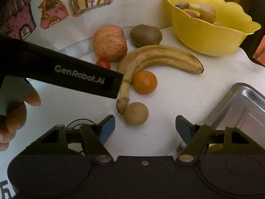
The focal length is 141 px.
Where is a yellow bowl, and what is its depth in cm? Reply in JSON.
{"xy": [209, 37], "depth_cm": 22.0}
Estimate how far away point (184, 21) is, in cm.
22.9
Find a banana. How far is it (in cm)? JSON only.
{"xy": [158, 58], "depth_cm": 23.1}
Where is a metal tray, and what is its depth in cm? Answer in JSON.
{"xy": [256, 118], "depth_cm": 18.1}
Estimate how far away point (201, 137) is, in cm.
7.3
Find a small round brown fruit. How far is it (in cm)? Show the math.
Position in the image: (136, 113)
Opposite edges: (124, 120), (147, 107)
Span in the image = sqrt((147 - 124)**2 + (120 - 107)**2) = 26 px
Actual span ~ 3.0 cm
Depth = focal length * actual span / span in the image = 141 * 3.0 / 26 = 16.3 cm
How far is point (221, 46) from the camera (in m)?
0.232
